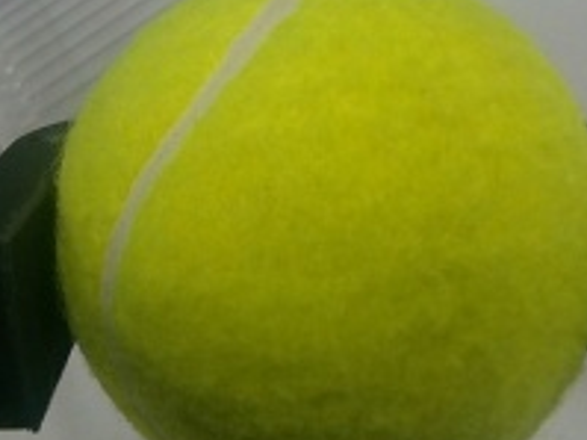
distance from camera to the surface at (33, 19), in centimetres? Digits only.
27.2

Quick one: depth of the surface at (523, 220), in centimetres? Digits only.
7.0

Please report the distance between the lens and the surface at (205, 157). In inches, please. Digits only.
2.6

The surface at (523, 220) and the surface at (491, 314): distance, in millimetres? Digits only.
11

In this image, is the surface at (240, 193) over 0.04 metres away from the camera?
yes

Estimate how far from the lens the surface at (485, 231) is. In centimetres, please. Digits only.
6.9

